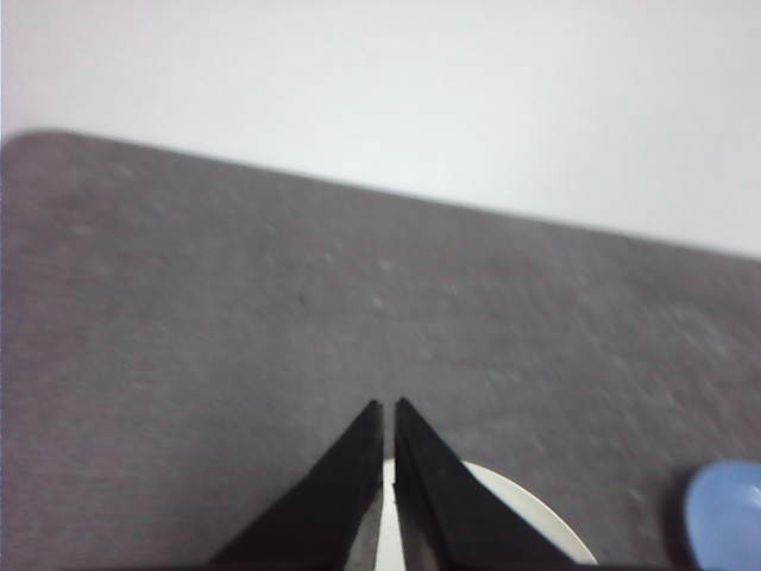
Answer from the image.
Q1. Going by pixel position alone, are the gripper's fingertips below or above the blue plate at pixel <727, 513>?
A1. Above.

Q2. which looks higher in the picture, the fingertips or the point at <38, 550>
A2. The fingertips.

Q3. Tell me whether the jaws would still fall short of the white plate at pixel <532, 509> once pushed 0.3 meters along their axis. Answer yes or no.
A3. No.

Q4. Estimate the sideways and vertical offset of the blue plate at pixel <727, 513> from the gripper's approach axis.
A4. Right by 0.267 meters / down by 0.248 meters.

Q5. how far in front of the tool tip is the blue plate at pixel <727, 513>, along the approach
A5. 0.234 meters.

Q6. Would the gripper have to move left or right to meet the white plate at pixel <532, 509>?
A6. Right.

